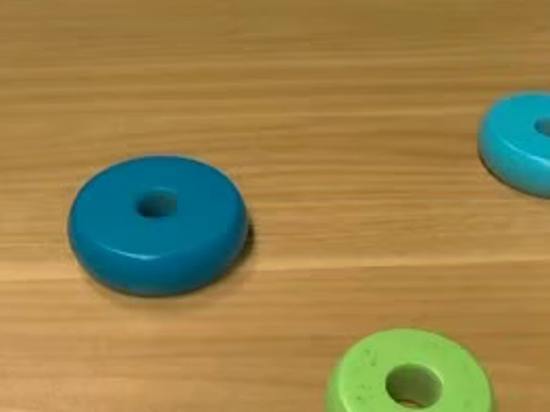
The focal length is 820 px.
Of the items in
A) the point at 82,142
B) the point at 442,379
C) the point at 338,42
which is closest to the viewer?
the point at 442,379

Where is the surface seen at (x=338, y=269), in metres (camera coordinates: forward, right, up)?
(0.313, 0.025, -0.025)

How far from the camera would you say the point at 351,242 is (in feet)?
1.069

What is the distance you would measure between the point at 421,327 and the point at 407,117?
0.141 m

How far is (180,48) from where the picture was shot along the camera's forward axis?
0.448m

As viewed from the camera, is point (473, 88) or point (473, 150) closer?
point (473, 150)

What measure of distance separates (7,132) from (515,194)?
23.0 cm

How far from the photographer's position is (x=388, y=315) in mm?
294

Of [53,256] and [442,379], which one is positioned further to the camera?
[53,256]

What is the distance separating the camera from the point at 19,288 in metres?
0.301

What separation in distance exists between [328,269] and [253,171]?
6.9 cm

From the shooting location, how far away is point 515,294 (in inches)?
11.95

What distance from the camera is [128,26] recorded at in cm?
46.6

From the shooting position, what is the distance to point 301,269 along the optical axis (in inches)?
12.31

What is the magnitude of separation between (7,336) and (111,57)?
0.647ft

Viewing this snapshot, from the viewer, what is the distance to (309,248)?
0.322m

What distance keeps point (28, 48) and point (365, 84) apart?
0.179 meters

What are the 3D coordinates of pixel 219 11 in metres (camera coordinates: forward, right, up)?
(0.483, -0.031, 0.112)

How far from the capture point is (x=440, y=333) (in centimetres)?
28.7

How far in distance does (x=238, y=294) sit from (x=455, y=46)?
229 millimetres

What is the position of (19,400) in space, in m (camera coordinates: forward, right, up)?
(0.261, -0.081, -0.062)

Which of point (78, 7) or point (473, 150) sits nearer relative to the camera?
point (473, 150)

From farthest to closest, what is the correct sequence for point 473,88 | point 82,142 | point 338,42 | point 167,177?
point 338,42, point 473,88, point 82,142, point 167,177
